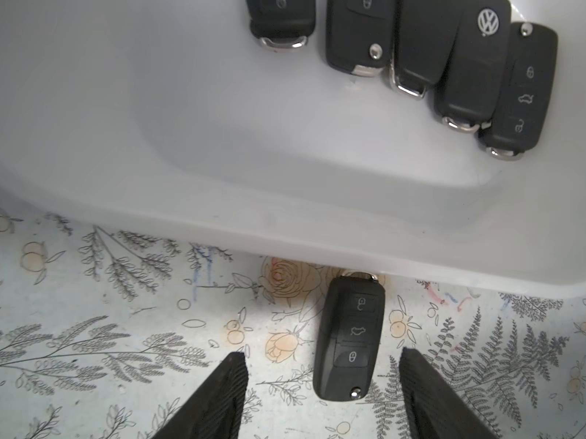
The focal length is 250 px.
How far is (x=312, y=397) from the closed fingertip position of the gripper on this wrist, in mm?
74

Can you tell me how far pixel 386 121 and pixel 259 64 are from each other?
0.074 metres

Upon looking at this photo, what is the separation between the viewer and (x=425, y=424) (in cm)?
5.7

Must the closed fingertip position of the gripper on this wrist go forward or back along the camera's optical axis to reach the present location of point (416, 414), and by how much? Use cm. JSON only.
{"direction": "back", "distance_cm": 3.4}

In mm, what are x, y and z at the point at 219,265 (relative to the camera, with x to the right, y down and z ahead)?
(-39, 23, 139)

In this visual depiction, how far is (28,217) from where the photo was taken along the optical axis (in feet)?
0.429

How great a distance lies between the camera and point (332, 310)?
0.130 m

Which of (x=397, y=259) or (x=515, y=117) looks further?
(x=515, y=117)

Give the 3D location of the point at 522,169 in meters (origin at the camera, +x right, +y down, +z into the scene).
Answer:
(0.143, -0.029, 0.140)

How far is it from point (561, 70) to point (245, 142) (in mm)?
179

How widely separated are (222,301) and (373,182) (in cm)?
10.5

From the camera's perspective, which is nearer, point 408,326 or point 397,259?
point 397,259

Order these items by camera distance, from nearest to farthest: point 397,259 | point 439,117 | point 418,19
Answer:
point 397,259
point 418,19
point 439,117

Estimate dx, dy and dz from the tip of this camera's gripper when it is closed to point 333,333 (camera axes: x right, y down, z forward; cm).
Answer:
(1.2, 0.6, 3.6)

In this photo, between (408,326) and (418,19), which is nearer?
(418,19)

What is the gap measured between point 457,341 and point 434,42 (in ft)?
0.550

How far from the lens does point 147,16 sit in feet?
0.409

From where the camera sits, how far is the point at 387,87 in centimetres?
13.5

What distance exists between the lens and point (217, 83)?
0.422 feet

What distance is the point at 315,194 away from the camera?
13.6 cm

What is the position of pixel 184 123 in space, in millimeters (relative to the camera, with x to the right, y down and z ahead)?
(-53, -44, 129)

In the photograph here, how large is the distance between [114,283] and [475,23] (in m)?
0.224

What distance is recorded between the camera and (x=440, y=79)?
124 millimetres

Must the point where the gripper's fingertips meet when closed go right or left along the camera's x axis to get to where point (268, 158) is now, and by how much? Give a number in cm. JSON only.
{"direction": "left", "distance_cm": 2.3}

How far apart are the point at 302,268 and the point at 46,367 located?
0.135 metres

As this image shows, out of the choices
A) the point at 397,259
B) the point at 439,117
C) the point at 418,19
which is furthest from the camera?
the point at 439,117

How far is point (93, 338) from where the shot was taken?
13.7 centimetres
